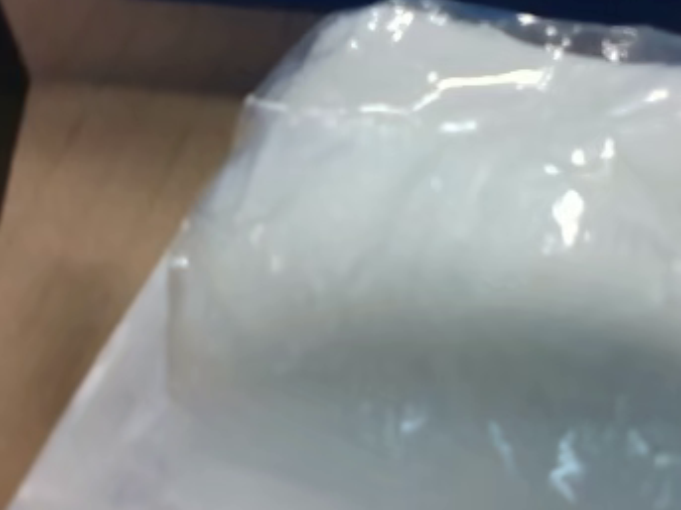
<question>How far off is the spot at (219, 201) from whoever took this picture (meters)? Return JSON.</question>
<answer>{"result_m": 0.101}</answer>
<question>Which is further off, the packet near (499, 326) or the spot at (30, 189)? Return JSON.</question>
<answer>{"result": "spot at (30, 189)"}</answer>
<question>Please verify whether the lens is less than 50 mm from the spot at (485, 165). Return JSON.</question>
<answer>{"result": false}</answer>
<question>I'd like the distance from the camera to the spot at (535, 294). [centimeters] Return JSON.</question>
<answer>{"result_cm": 9.2}</answer>
